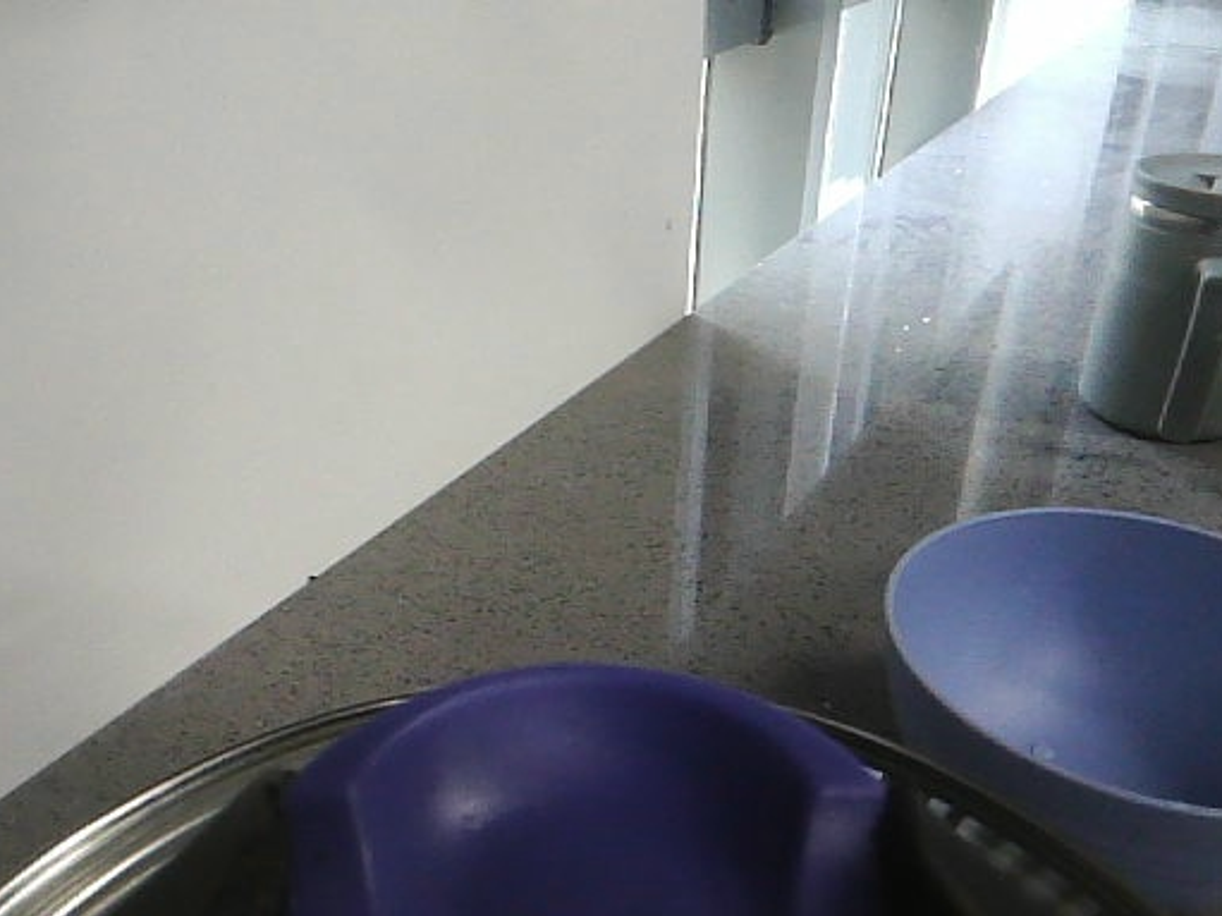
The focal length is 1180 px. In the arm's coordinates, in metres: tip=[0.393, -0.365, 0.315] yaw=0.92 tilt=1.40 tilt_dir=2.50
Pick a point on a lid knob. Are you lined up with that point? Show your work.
Lid knob: pixel (587, 910)
Spot straight below the gripper: (583, 860)
Error right in the image ≈ -0.001 m
Error up in the image ≈ -0.009 m
Image right, in the arm's axes = (cos(yaw), sin(yaw)) = (cos(0.92), sin(0.92)) = (0.606, 0.796)
Image up, in the arm's axes = (-sin(yaw), cos(yaw)) = (-0.796, 0.606)
Move = error right × image right + error up × image up = -0.001 × (0.606, 0.796) + (-0.009) × (-0.796, 0.606) = (0.007, -0.006) m
New position = tip + move = (0.393, -0.365) + (0.007, -0.006) = (0.400, -0.371) m
Length of the move = √(0.007² + (-0.006)²) = 0.009 m
Lined up (within 0.02 m)? 0.009 < 0.02, so yes
